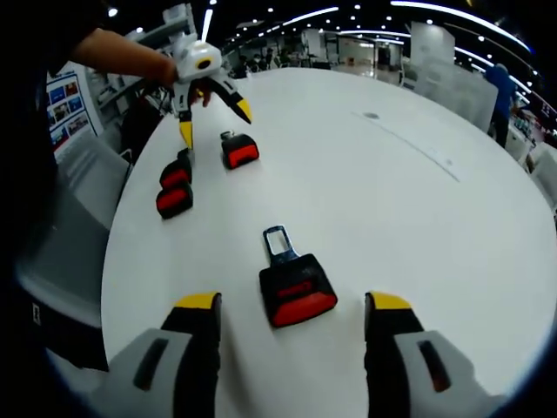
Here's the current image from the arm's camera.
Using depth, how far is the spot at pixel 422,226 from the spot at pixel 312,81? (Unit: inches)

Around 33 inches, point to point.

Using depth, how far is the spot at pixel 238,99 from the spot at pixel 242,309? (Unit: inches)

Around 12 inches, point to point.

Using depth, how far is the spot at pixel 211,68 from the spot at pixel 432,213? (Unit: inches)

Around 15 inches, point to point.

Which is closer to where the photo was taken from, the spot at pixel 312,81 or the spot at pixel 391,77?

Pretty sure it's the spot at pixel 312,81.

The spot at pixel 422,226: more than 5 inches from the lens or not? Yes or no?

Yes

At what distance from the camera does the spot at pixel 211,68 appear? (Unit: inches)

Close to 8 inches.

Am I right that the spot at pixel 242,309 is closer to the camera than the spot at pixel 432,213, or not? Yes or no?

Yes

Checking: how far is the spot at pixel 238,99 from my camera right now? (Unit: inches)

11 inches or so.

